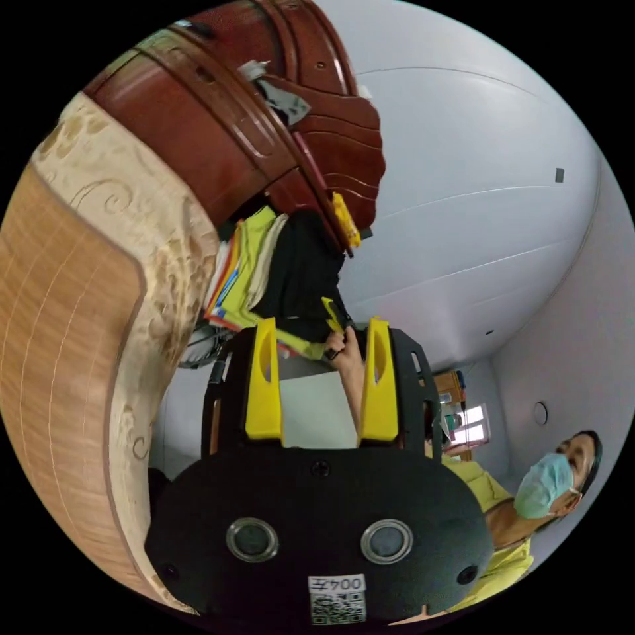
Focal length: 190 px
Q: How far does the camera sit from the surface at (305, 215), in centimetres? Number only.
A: 59.9
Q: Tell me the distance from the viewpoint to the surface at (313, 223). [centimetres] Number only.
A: 63.6
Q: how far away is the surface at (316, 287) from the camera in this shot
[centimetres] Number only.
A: 67.0
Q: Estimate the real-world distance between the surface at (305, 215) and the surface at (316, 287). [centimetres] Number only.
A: 26.6
